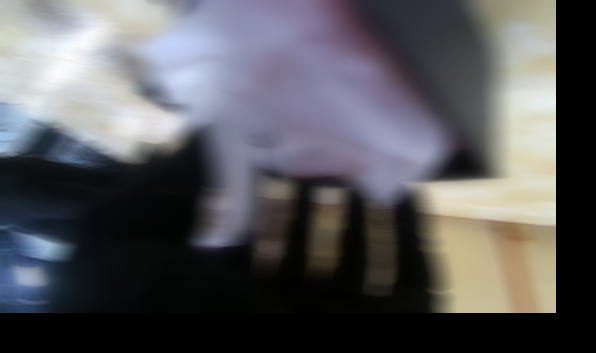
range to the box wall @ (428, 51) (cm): 8
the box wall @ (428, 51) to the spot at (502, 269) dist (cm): 35
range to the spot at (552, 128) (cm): 17
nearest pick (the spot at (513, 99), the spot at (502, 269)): spot at (513, 99)
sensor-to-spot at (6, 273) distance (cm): 367
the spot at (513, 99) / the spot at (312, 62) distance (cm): 16
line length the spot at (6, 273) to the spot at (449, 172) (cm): 576
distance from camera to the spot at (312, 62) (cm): 8
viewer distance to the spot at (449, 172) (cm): 12
